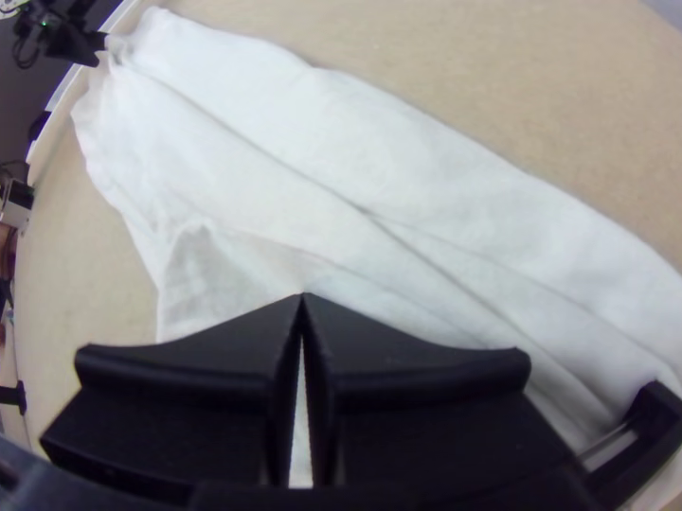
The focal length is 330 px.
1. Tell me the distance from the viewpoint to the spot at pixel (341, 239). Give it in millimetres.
About 124mm.
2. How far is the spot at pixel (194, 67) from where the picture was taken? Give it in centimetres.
Close to 19.2cm.
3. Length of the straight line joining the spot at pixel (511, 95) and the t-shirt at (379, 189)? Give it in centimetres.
Roughly 6.9cm.
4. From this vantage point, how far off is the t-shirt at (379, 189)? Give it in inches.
About 4.8in from the camera.
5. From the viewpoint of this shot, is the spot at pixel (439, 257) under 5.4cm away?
No.
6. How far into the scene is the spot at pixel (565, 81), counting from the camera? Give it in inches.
Somewhere near 3.8in.
